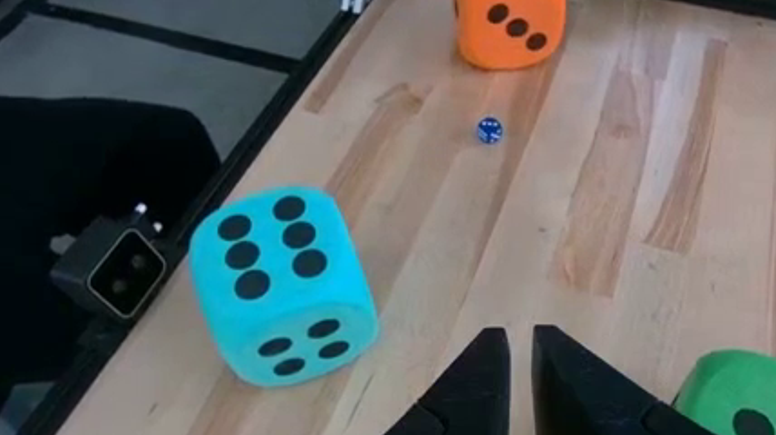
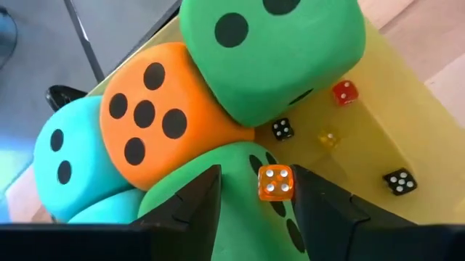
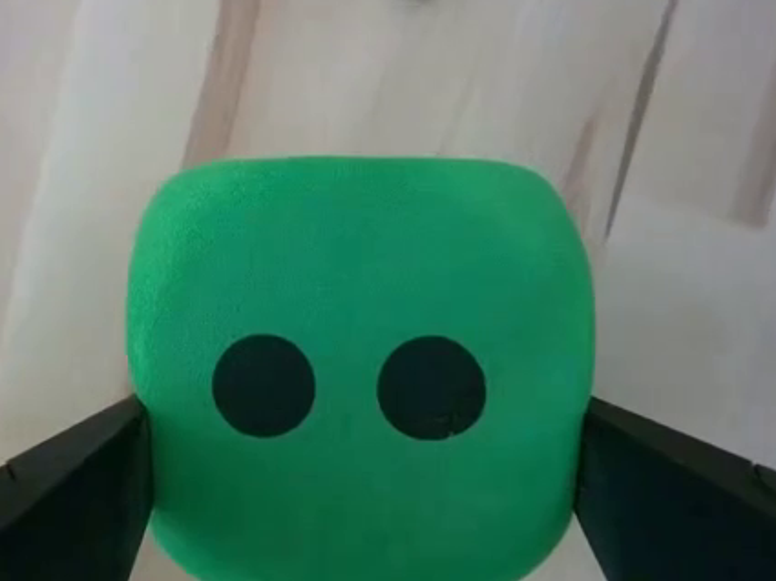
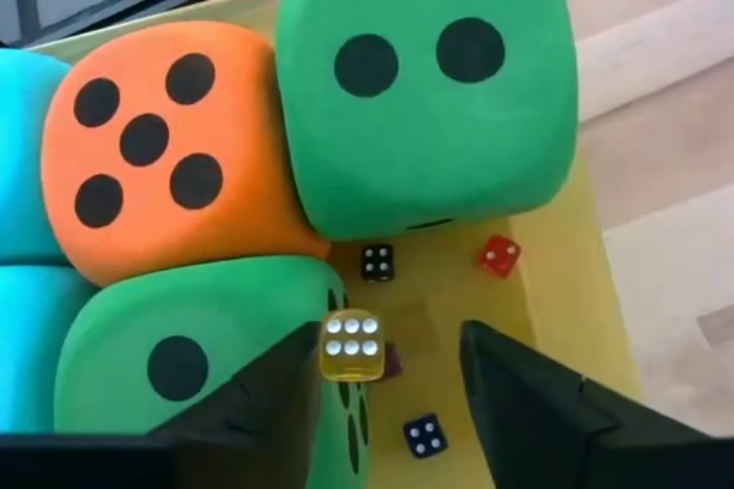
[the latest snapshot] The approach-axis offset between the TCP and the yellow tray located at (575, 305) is 72 mm.
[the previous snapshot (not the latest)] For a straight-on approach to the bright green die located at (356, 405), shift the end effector 2 mm left and 9 mm up.
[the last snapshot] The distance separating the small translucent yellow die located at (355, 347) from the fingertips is 17 mm.
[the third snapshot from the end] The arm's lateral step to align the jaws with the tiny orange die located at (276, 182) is 7 mm right.
